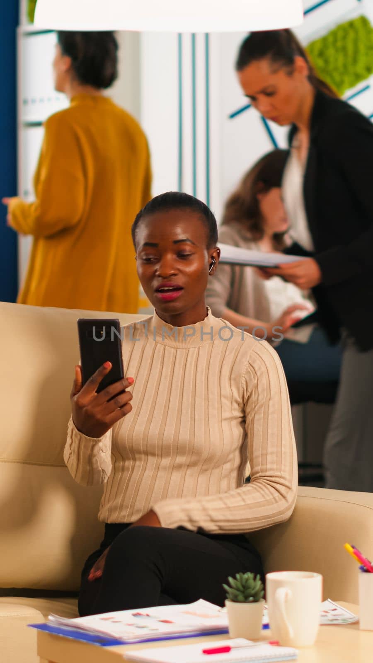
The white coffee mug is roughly 0.07 m across.
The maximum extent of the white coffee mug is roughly 0.10 m.
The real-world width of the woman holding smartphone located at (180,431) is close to 0.42 m.
